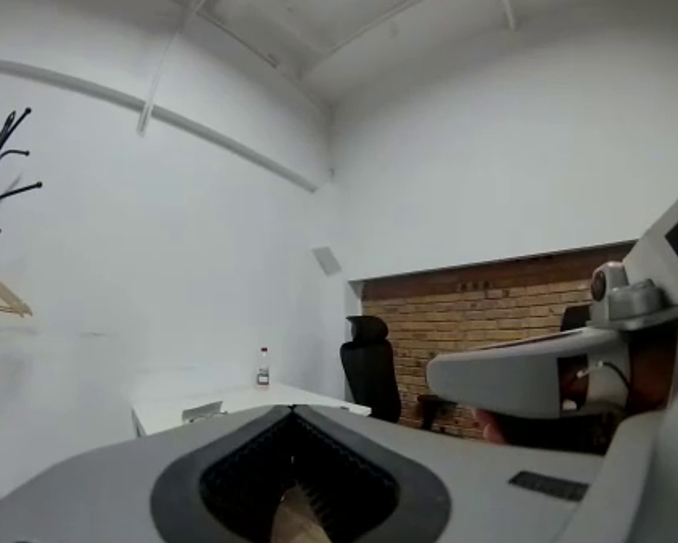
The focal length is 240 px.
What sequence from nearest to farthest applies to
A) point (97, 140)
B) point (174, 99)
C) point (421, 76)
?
1. point (97, 140)
2. point (174, 99)
3. point (421, 76)

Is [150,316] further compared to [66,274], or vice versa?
[150,316]

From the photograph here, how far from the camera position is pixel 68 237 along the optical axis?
0.588 metres

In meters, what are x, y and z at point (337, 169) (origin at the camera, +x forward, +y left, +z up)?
(2.030, -0.004, 0.875)

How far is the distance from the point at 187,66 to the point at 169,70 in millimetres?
142

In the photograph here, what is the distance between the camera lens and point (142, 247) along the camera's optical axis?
0.845 meters

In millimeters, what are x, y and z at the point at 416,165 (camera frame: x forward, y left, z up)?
(1617, -547, 726)

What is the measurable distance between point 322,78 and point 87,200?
216.5 centimetres

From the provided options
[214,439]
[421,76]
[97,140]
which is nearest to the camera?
[214,439]

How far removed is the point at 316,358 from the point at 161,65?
2124 mm

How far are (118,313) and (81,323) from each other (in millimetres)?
156

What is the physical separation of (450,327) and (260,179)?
5.040 feet

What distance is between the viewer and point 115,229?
29.61 inches

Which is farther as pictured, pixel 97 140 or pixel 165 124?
pixel 165 124

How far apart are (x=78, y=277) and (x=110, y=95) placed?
3.082 ft

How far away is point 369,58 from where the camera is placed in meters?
1.767

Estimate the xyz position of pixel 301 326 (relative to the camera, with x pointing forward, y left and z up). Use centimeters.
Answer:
(157.6, 24.0, -36.6)

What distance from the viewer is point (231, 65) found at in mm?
1327

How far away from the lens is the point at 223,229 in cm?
120.7

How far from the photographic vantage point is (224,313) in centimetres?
113.8

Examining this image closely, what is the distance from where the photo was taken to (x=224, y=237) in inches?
47.61

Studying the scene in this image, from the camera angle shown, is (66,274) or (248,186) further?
(248,186)

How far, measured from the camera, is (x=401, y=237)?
1604 mm
